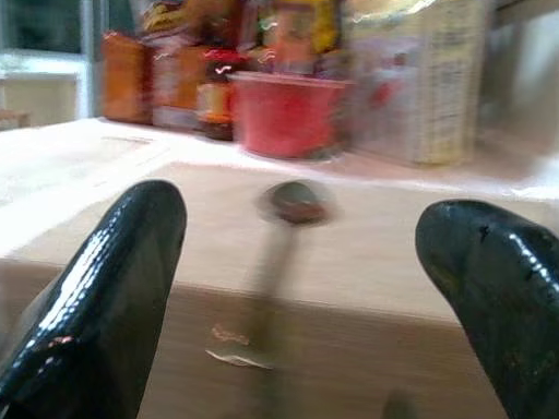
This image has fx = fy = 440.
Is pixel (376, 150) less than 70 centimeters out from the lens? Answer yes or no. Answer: yes
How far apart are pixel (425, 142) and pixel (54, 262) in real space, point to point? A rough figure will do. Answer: approx. 41 centimeters
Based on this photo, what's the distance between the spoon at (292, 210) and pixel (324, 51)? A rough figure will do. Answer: approx. 36 centimeters
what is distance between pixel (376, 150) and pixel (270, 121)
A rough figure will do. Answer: approx. 16 centimeters
